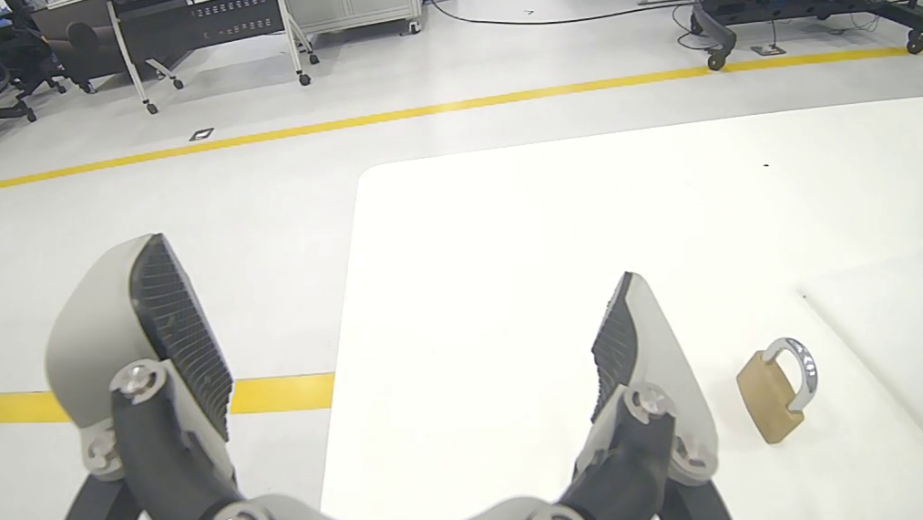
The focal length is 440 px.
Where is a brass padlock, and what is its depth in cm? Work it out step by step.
Position in the image: (774, 408)
Endpoints: (758, 351), (802, 420)
Apparent span = √((802 − 758)² + (420 − 351)²) = 82 px
Real span ≈ 4.2 cm
Depth = focal length × real span / apparent span = 440 × 4.2 / 82 = 22.5 cm
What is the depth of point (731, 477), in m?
0.240
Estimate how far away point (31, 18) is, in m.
3.266
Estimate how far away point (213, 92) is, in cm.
280.0
